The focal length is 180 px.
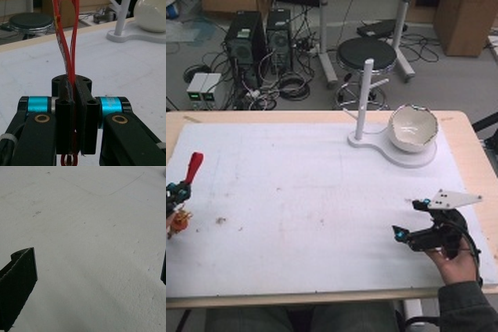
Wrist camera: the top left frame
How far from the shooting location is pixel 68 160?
0.09 m

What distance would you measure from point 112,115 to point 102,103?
10 mm

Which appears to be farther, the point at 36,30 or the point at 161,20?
the point at 36,30

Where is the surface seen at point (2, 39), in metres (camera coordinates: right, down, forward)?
(-0.868, -0.468, 1.831)

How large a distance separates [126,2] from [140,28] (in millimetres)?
147

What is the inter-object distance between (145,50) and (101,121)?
45.1 centimetres

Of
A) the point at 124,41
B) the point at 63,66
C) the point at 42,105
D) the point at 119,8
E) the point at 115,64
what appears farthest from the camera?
the point at 124,41

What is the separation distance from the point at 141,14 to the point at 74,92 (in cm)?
53.1

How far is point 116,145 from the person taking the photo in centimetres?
6.5

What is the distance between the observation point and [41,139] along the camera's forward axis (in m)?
0.06

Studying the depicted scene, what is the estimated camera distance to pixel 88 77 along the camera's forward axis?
1.193 ft

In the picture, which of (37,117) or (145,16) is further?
(145,16)

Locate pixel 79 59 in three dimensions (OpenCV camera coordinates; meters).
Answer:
(-0.009, -0.055, 0.420)

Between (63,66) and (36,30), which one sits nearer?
(63,66)

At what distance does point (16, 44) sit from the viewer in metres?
0.48

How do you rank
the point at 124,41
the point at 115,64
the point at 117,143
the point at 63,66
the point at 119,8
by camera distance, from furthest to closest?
the point at 124,41 > the point at 119,8 > the point at 115,64 > the point at 63,66 > the point at 117,143

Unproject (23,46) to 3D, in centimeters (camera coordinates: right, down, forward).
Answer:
(-16.4, -10.0, 47.5)

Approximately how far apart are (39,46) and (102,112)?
396 millimetres

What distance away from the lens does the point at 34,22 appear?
1.16 m

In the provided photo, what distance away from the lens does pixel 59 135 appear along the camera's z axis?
0.08m

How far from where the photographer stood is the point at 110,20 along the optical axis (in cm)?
246.5

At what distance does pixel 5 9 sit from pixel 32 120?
2042 millimetres

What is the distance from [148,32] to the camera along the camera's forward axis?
0.57 meters
